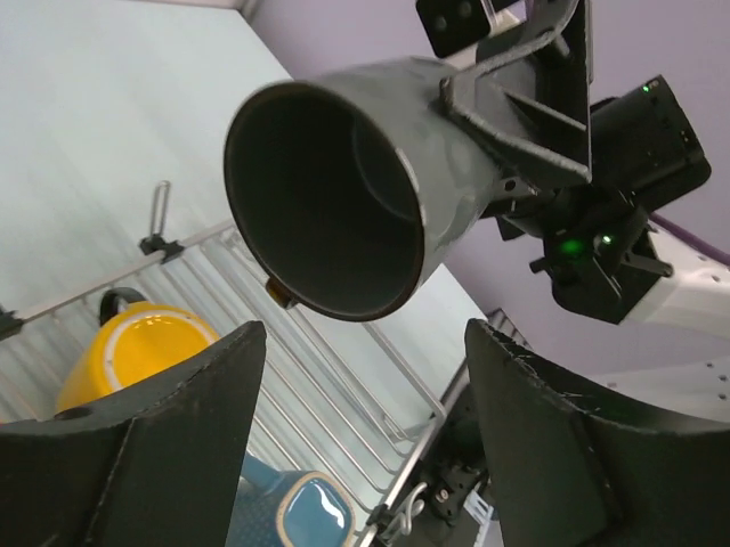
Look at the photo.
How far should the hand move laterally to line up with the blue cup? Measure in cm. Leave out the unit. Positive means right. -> -4.5
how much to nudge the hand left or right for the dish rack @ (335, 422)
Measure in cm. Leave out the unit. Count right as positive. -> -3.4
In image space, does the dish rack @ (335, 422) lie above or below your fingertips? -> below
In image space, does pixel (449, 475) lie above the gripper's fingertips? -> no
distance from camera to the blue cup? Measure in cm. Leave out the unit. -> 26.2
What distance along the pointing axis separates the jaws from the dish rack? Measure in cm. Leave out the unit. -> 10.6
